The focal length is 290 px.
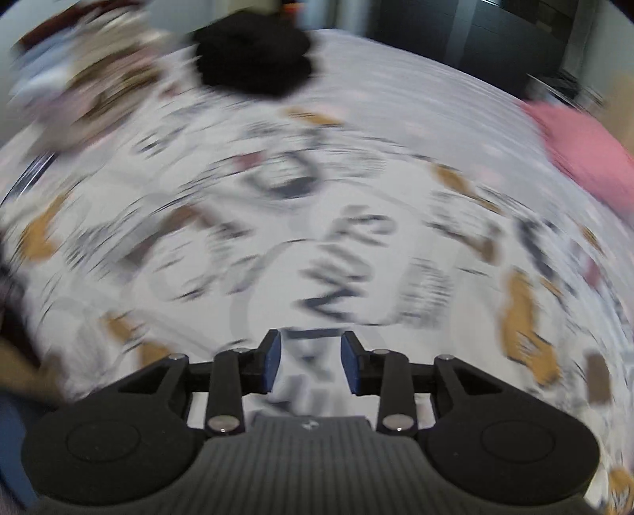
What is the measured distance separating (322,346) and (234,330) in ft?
0.22

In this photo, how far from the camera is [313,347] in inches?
8.88

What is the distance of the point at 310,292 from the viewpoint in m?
0.25

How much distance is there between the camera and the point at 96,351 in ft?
0.63

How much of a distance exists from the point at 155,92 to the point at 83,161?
0.27 m

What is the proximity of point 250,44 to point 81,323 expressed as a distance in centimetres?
52.0

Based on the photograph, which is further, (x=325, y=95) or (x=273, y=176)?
(x=325, y=95)

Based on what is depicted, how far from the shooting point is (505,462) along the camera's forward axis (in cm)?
3.9

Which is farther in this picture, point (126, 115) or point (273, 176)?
point (126, 115)

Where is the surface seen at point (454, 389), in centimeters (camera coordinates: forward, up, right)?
(6.9, -3.2, 3.8)

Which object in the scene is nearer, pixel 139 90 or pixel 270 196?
pixel 270 196

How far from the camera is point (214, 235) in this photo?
0.27m

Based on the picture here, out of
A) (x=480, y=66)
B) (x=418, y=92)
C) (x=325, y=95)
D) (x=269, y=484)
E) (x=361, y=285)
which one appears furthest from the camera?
(x=480, y=66)

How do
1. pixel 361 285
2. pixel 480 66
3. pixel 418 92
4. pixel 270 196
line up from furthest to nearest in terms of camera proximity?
pixel 480 66 → pixel 418 92 → pixel 270 196 → pixel 361 285

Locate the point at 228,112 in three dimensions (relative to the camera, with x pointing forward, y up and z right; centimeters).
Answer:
(46.3, 27.7, -15.0)

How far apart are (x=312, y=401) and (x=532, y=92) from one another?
2.35m

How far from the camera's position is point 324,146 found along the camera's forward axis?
41.5cm

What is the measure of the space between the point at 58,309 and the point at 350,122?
51.1 centimetres

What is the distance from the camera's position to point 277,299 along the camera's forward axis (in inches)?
9.49

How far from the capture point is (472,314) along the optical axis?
10.40 inches

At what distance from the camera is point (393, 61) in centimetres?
93.9

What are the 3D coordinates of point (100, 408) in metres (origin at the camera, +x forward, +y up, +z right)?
(0.052, -0.033, -0.051)

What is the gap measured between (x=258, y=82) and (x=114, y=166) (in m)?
0.34
